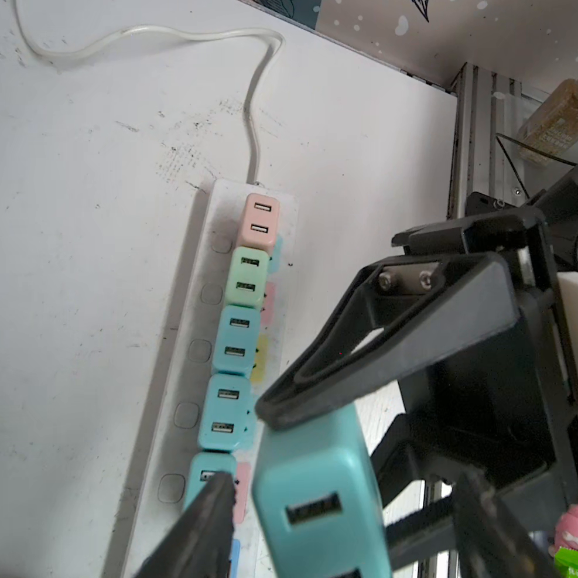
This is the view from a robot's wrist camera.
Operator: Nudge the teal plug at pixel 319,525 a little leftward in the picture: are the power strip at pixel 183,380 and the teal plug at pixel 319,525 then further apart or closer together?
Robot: closer together
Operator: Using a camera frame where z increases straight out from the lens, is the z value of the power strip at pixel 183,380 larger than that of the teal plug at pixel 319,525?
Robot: yes
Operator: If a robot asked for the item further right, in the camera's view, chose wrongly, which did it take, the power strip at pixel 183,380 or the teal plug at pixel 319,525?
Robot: the power strip
